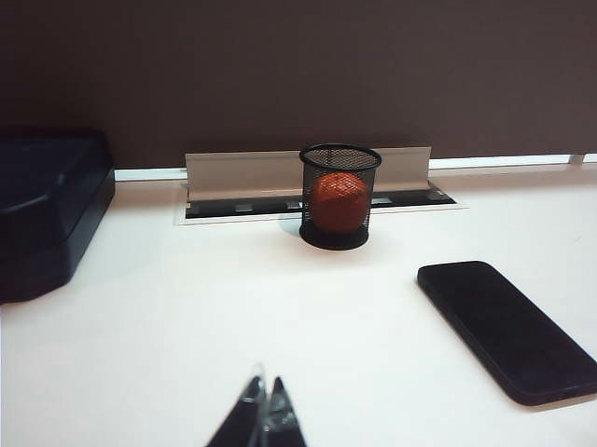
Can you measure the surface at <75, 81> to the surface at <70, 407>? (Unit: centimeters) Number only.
42.1

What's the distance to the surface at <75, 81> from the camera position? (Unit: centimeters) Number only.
53.8

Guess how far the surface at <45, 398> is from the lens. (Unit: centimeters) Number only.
28.4

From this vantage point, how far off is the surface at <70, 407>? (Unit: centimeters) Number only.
27.8

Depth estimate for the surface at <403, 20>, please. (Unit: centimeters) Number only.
58.2

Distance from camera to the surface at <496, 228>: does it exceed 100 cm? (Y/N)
N

